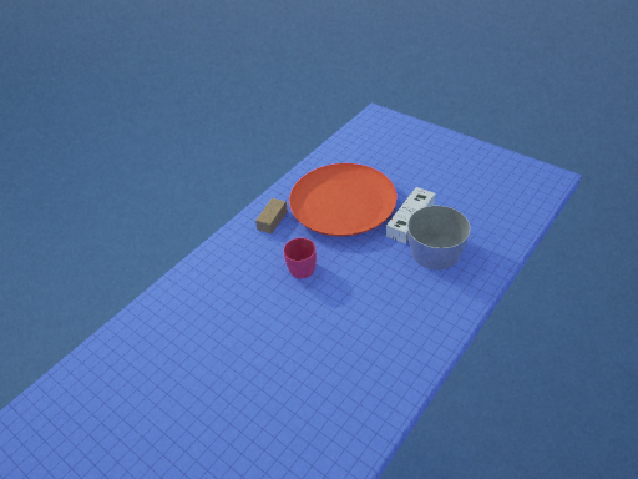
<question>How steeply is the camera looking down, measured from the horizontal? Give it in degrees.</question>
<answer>approx. 45°</answer>
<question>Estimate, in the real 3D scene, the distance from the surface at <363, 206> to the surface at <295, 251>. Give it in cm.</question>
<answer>approx. 18.0 cm</answer>
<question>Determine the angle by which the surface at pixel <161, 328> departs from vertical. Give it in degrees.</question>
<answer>approx. 90°</answer>
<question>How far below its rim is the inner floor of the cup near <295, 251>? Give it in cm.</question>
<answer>approx. 4.5 cm</answer>
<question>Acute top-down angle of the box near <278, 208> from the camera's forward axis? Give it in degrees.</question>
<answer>approx. 28°</answer>
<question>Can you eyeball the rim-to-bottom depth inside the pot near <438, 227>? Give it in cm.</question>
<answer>approx. 6.1 cm</answer>
